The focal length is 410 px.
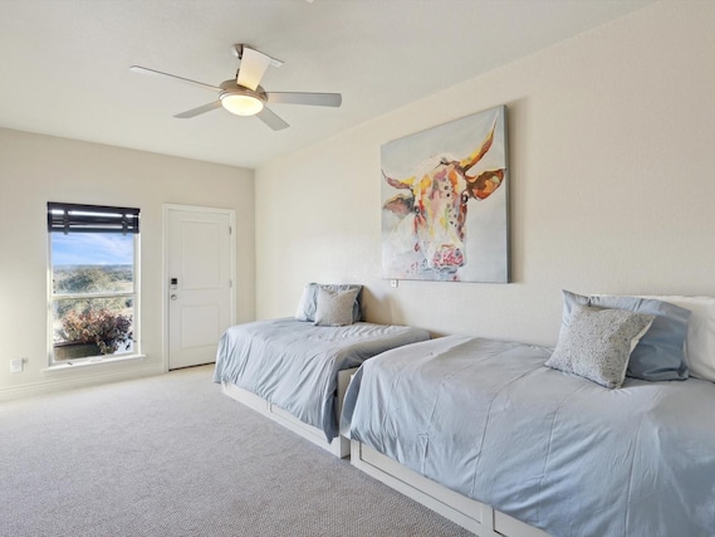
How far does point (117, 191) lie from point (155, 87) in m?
1.94

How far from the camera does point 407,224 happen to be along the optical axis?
3.47 m

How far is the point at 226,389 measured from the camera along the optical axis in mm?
3933

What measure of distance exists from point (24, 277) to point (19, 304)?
275 millimetres

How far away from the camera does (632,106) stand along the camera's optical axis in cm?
231

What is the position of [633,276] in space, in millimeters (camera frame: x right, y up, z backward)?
(1552, -43, -2310)

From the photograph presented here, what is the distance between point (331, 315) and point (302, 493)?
1.72 meters

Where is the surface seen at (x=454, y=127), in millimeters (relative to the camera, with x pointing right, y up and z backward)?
(737, 1074, -3119)

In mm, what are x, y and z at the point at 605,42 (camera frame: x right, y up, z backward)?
(1443, 1320, -2396)

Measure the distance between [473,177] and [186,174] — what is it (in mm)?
3611

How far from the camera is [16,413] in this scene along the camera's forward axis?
11.4 ft

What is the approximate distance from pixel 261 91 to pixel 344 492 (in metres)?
2.42

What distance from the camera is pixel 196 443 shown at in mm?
2884

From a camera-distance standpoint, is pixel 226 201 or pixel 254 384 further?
pixel 226 201

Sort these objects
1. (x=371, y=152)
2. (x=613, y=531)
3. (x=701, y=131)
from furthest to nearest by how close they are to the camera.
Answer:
1. (x=371, y=152)
2. (x=701, y=131)
3. (x=613, y=531)

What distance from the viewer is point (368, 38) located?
2.46 m

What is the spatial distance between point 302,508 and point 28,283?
12.1ft

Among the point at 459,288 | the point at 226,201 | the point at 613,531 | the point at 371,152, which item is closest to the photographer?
the point at 613,531

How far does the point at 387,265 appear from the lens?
12.0ft

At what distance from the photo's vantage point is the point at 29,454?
2.70 metres

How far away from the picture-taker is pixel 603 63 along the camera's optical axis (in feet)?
7.91

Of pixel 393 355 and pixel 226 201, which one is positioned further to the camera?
pixel 226 201

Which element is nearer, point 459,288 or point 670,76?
point 670,76
